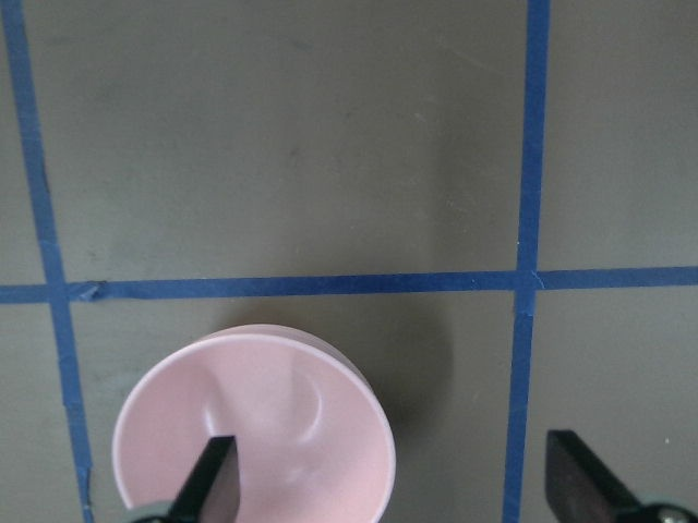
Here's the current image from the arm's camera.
How far must the arm move sideways so the gripper is aligned with the bowl @ (257, 435) in centimeters? Answer in JSON. Count right as positive.

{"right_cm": -6.3}

how far in front of the tool tip is the bowl @ (257, 435), along the approach
In centimeters, please. Answer in JSON.

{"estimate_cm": 10.4}

